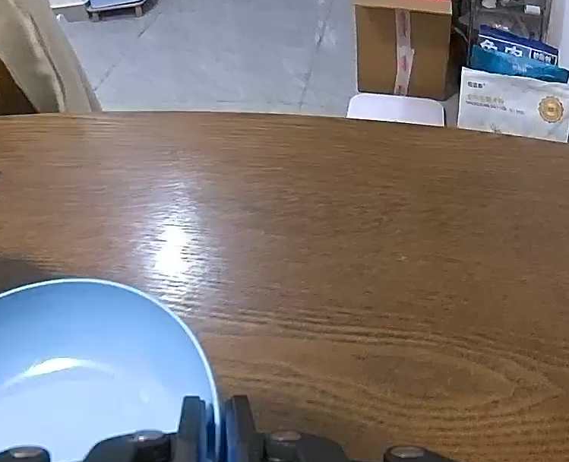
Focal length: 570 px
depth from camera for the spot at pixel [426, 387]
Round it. 28 centimeters from the camera.
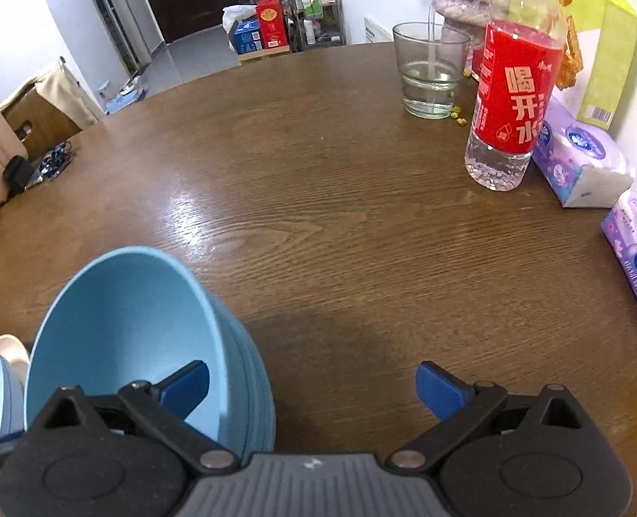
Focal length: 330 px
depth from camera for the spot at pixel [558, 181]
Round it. 26 centimeters from the camera.
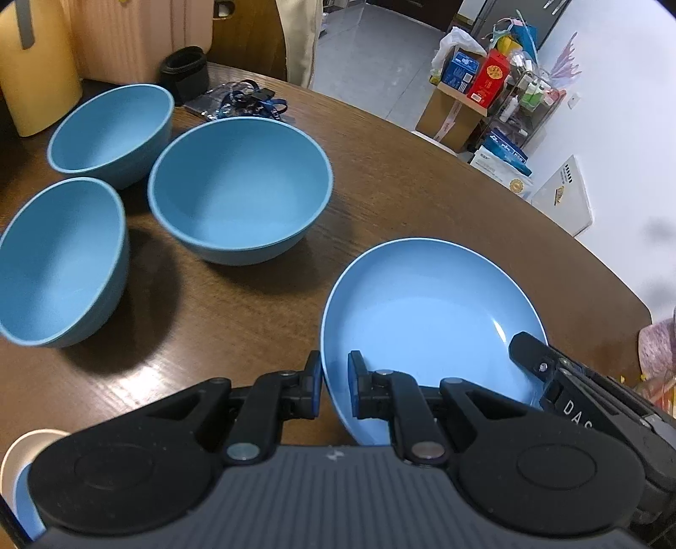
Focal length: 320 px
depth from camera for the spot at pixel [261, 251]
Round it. 22 centimeters from the camera.
